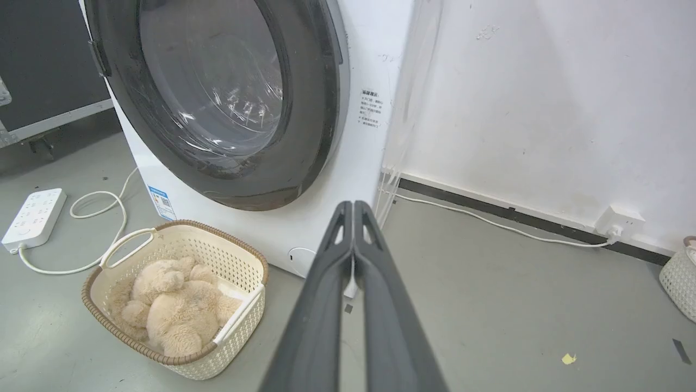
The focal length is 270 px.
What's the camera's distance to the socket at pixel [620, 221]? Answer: 771 mm
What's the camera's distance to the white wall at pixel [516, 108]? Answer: 754 mm
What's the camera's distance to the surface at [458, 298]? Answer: 679 mm
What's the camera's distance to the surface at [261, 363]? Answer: 518 mm
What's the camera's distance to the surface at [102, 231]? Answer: 742 mm
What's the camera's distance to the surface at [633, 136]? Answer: 681 mm
